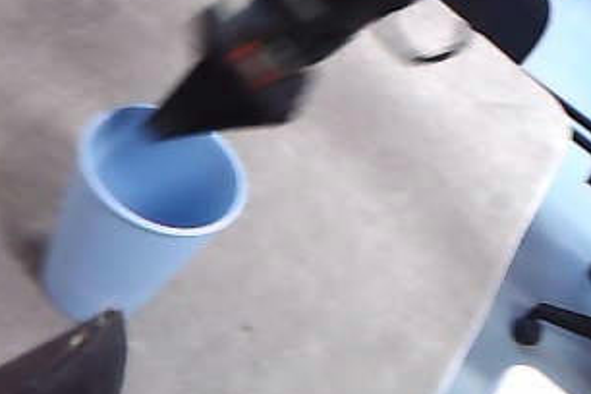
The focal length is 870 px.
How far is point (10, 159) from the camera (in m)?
0.52
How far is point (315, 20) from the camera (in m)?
0.40
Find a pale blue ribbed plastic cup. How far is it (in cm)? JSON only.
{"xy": [147, 199], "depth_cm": 48.7}
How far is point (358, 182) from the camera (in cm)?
67.9
